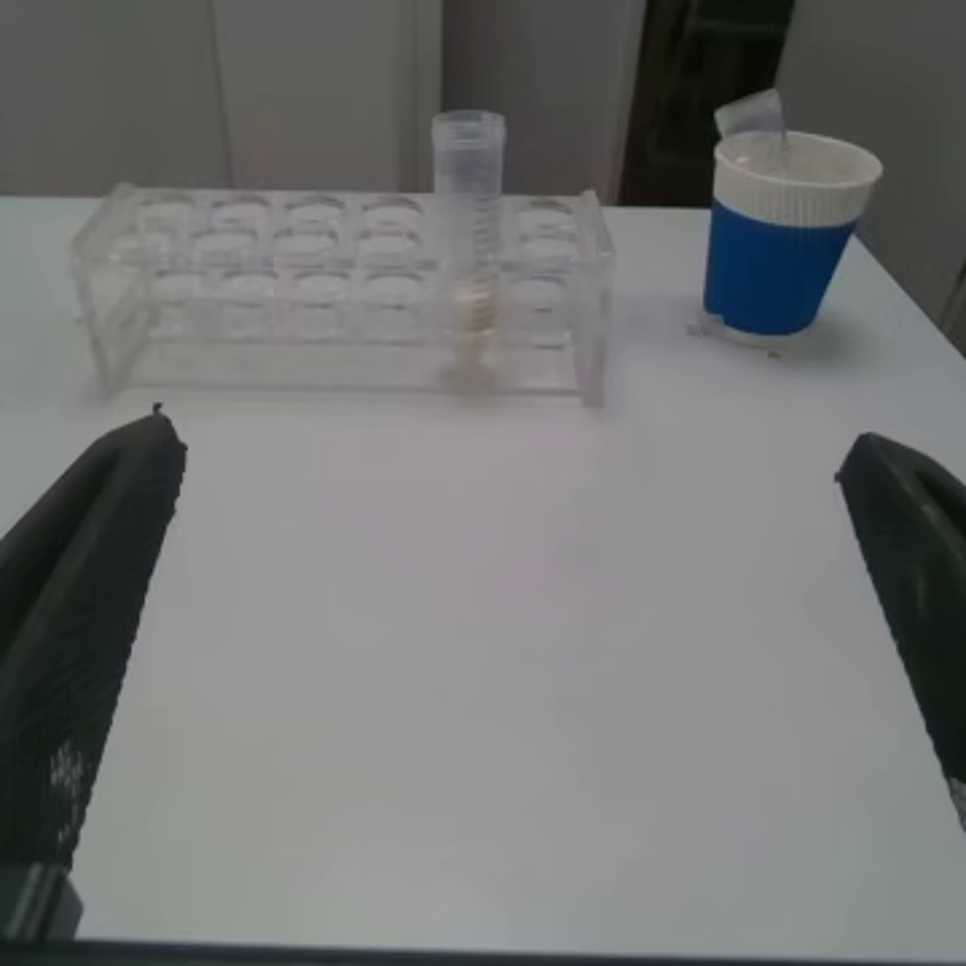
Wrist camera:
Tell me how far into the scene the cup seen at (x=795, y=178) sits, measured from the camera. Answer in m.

0.434 m

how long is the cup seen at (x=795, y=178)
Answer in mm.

104 mm

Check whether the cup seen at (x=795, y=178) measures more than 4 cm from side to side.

yes

